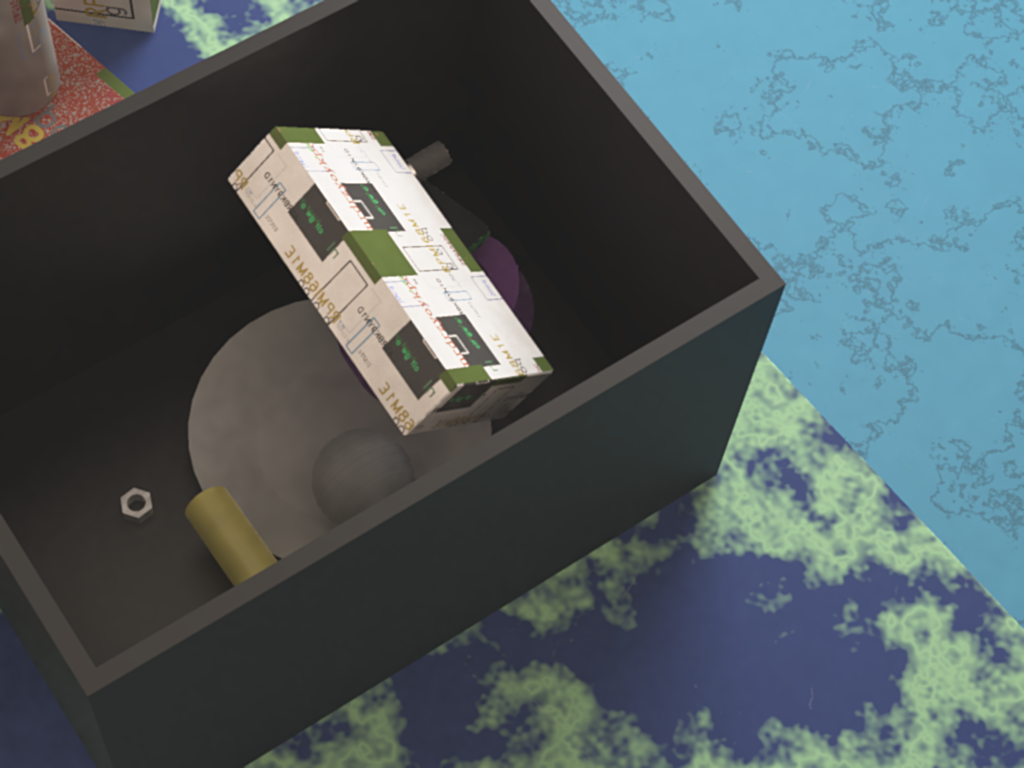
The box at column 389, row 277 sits 99.3 cm from the camera.
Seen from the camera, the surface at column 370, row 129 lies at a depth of 117.1 cm.
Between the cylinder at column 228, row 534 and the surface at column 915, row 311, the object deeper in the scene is the surface at column 915, row 311.
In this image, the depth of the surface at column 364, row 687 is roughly 111.3 cm.
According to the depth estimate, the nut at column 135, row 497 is 115.7 cm from the camera.
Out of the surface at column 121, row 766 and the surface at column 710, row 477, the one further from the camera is the surface at column 710, row 477.
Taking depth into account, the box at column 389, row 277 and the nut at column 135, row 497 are 25.1 cm apart.
